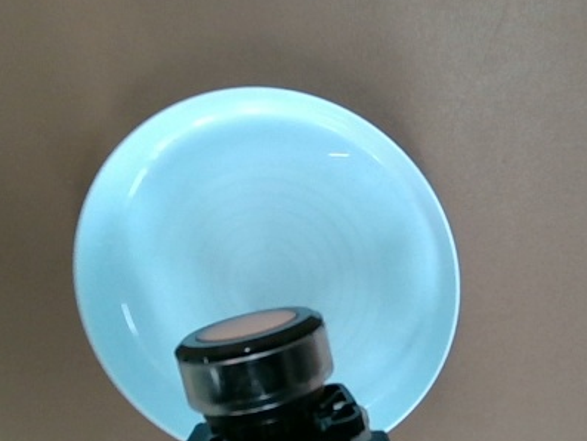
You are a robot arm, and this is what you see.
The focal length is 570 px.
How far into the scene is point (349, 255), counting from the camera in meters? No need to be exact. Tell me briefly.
0.27 m or so.
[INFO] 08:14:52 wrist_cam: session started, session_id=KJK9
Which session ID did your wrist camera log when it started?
The logged session ID was KJK9.
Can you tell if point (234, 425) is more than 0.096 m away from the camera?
yes
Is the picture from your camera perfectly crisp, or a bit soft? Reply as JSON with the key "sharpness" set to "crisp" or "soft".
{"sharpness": "soft"}
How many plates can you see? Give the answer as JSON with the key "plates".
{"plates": 1}
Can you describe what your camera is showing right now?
I see a round, pale blue plate with nothing on it, lying on a plain brown surface. At the bottom of the view, a black and silver cylindrical part with a pinkish-tan round face covers some of the plate, and it looks like part of my gripper.
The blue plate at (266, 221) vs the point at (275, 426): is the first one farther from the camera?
yes
